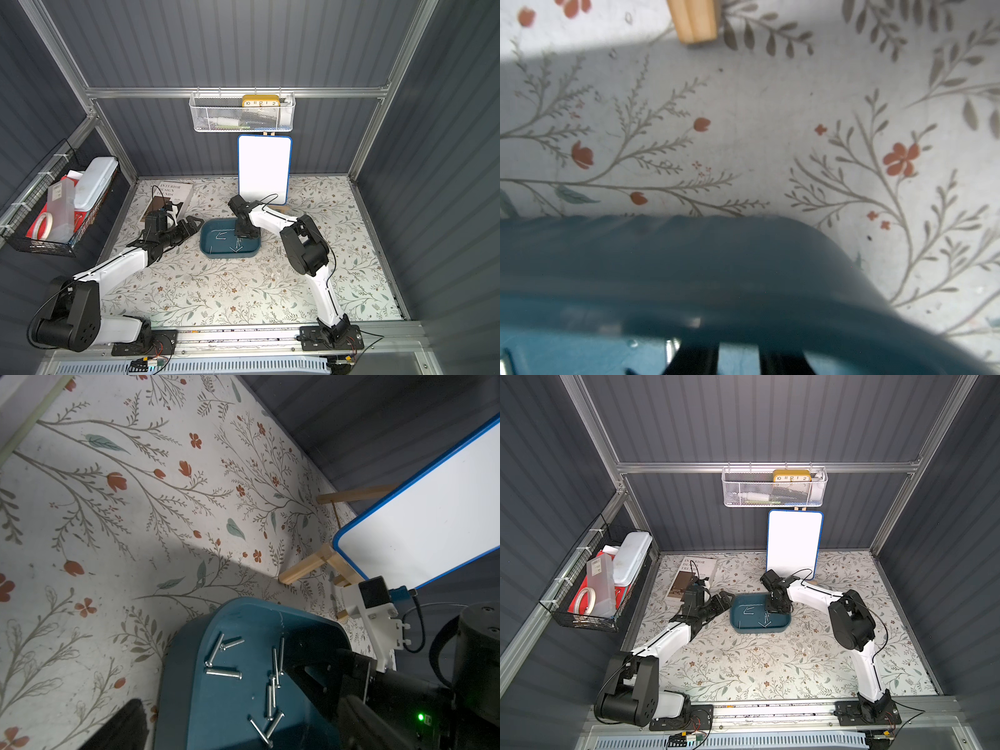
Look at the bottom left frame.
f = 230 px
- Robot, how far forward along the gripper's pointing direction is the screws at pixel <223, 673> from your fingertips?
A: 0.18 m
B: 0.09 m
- B: 0.09 m
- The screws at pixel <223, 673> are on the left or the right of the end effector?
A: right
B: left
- B: left
